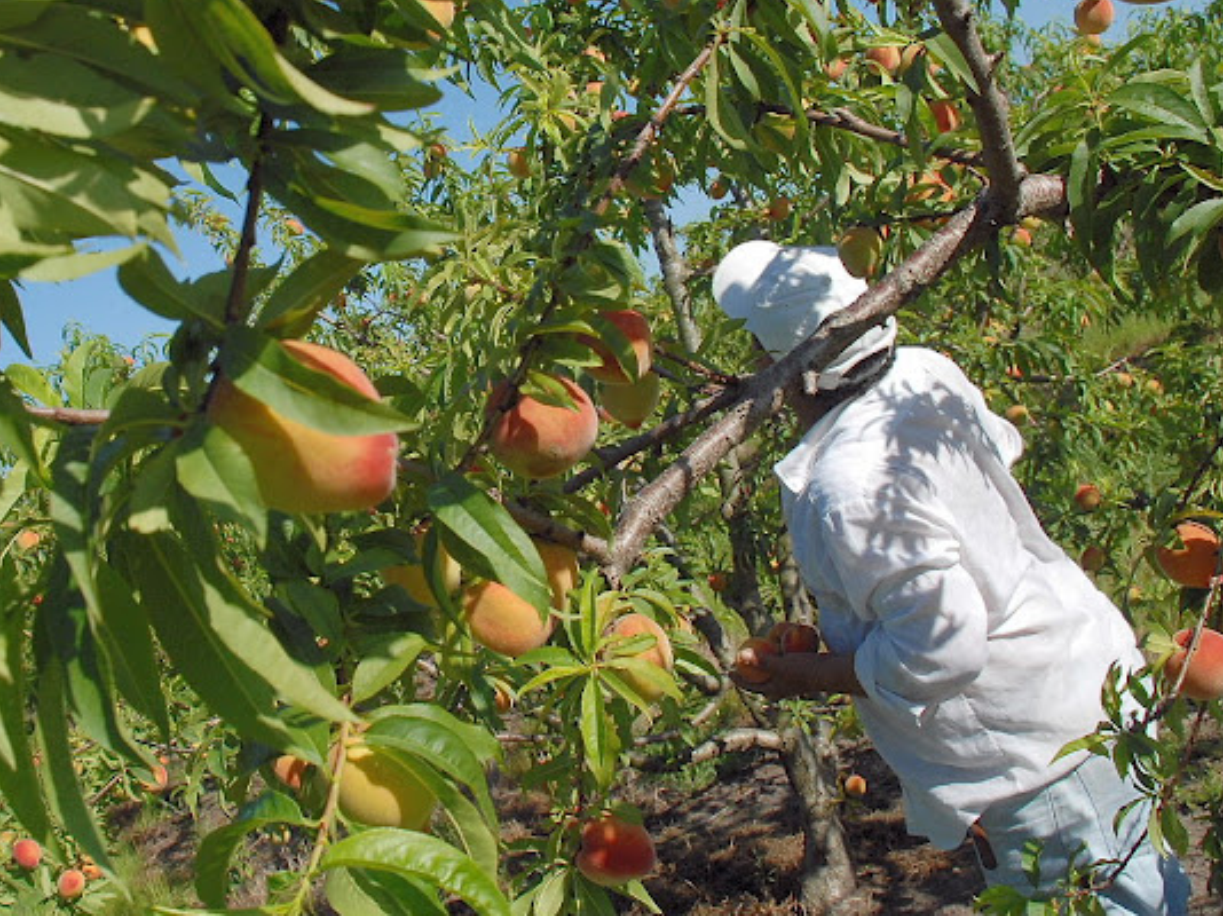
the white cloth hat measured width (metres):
0.18
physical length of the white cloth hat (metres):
0.28
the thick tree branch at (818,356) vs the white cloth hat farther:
white cloth hat
